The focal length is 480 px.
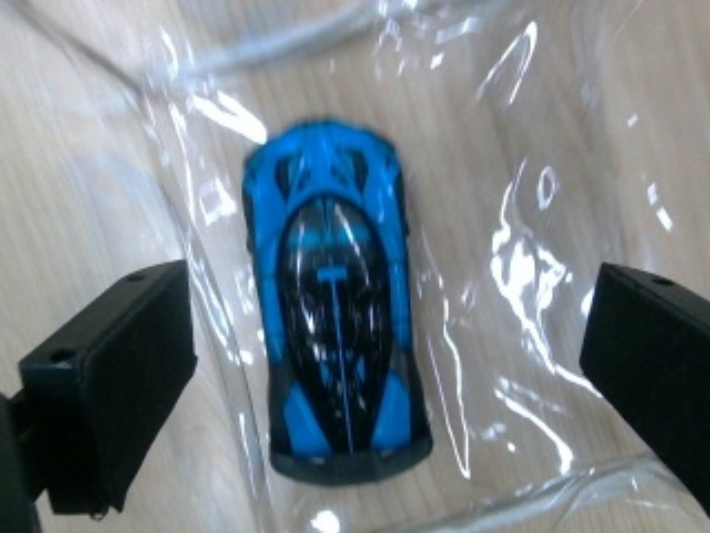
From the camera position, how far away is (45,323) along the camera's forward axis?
21.6cm

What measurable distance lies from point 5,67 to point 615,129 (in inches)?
10.80

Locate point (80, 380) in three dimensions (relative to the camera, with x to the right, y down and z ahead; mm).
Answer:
(-36, 15, 62)

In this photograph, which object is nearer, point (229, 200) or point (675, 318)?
point (675, 318)

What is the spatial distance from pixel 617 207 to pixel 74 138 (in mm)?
250

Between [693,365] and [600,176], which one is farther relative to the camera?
[600,176]

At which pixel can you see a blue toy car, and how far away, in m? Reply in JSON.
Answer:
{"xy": [338, 303], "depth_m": 0.195}

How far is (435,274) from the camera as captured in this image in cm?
22.6

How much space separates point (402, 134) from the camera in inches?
8.59

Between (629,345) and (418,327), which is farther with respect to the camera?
(418,327)

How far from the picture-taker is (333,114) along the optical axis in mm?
215

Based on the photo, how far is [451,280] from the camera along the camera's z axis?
0.227m

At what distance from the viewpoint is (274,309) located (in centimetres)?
19.9

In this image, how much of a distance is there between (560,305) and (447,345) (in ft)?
0.188

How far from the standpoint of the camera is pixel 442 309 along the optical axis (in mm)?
229

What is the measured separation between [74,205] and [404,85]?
158 millimetres

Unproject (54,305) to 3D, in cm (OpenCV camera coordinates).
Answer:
(-13.8, 1.8, 21.6)

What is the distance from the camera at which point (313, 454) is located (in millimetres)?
195
